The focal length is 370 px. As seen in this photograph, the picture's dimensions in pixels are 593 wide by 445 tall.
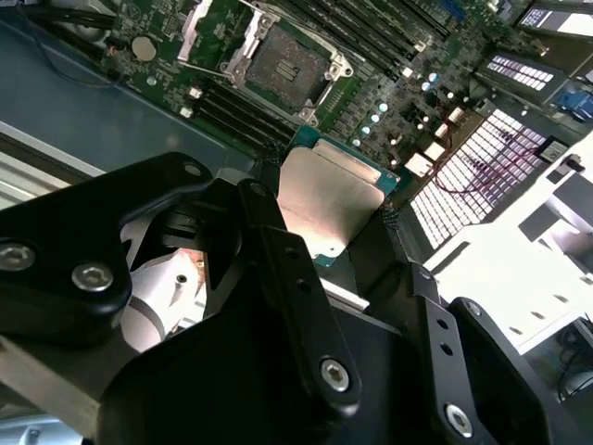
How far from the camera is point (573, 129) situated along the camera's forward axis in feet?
0.75

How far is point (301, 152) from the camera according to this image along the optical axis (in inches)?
5.20

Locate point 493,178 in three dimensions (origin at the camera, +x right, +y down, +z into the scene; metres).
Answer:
(0.143, -0.031, 0.264)

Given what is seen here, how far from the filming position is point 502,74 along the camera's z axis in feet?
0.95

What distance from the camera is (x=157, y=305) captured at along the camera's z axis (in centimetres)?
40.4

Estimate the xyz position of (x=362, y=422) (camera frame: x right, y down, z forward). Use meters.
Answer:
(0.012, 0.035, 0.064)

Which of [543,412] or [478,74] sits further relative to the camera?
[478,74]

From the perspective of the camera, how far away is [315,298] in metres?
0.08

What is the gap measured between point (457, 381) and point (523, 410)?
0.02 meters

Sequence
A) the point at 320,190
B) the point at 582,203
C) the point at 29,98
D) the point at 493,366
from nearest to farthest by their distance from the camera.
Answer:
the point at 493,366
the point at 320,190
the point at 29,98
the point at 582,203

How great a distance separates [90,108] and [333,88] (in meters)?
0.21

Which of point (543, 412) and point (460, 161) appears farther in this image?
point (460, 161)

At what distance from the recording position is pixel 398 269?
123 millimetres

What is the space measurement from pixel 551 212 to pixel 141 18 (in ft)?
1.46

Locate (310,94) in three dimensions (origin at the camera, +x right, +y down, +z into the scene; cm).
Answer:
(1.5, -11.6, 33.7)

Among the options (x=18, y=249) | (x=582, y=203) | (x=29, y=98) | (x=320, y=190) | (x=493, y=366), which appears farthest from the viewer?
(x=582, y=203)

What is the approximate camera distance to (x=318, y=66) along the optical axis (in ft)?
1.06

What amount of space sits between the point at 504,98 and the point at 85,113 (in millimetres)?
356

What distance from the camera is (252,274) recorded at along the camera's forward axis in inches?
3.39

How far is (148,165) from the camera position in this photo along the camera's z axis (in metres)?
0.10

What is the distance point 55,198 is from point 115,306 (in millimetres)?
29

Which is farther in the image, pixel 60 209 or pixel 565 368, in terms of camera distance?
pixel 565 368

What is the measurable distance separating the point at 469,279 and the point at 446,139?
233 millimetres
